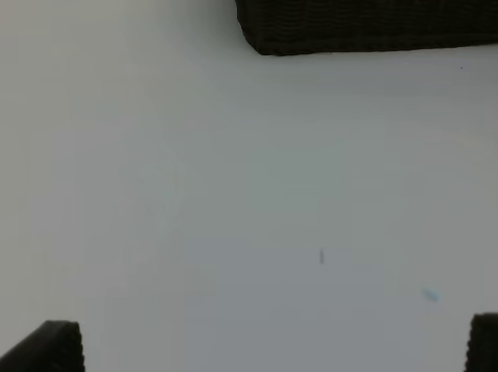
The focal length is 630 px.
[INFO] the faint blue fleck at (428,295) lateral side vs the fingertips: Right.
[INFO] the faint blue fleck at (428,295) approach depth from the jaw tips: 24.5 centimeters.
